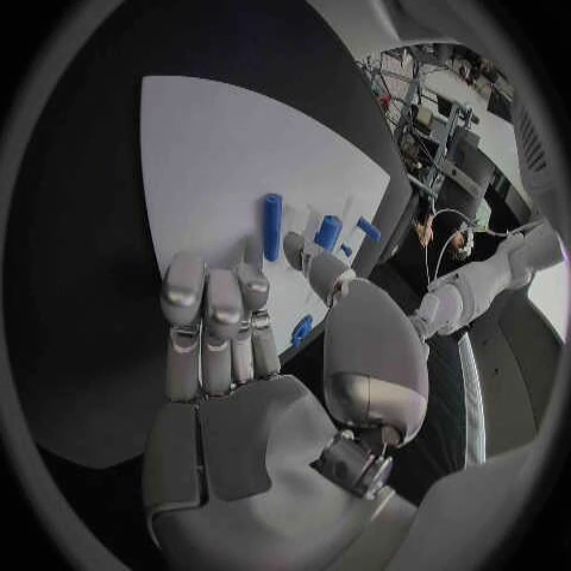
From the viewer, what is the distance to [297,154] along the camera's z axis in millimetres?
116

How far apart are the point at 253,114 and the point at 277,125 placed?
0.80 inches

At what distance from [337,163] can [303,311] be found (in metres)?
0.24

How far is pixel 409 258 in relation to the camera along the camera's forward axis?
2.04 metres

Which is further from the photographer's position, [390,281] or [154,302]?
[390,281]

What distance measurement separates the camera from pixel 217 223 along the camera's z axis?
0.355ft

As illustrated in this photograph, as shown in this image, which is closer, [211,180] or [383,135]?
[211,180]

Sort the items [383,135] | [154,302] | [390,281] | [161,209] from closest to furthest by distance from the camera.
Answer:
[161,209] → [154,302] → [383,135] → [390,281]

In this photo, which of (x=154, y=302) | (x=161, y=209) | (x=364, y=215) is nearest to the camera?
(x=161, y=209)

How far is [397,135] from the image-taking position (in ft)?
2.53

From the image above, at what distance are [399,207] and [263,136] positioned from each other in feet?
1.89

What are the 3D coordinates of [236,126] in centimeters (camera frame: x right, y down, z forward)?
(-2.8, -7.9, 7.8)

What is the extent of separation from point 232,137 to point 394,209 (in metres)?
0.53

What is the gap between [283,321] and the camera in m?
0.29

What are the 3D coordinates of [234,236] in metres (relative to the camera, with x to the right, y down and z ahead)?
(-0.038, -0.032, 0.125)

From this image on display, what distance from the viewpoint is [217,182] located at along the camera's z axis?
92 millimetres

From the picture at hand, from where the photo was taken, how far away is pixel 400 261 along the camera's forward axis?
2.15 m

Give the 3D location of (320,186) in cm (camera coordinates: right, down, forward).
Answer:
(4.2, -8.4, 15.4)

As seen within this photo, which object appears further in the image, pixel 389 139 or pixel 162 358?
pixel 389 139

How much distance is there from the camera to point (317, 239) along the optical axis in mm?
169

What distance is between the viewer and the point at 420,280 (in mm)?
1964

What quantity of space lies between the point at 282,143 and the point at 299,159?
0.02 metres

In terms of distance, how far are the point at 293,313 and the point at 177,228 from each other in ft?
0.78
